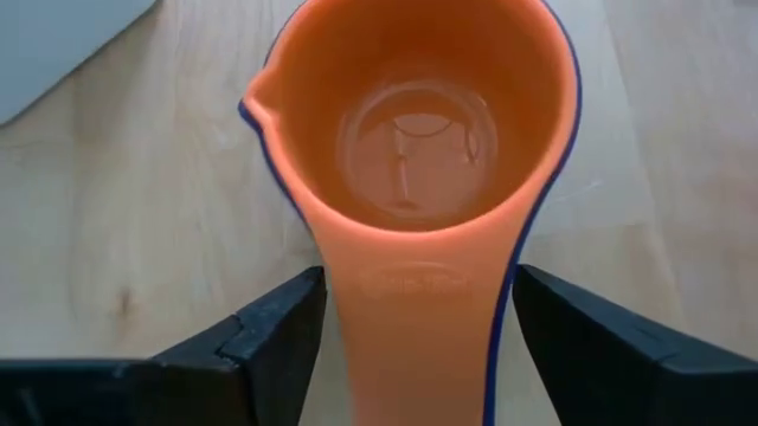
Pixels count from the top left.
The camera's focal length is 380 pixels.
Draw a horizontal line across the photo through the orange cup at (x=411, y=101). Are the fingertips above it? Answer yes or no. no
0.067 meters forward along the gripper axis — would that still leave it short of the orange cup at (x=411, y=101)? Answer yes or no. no
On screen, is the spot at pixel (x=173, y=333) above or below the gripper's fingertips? below
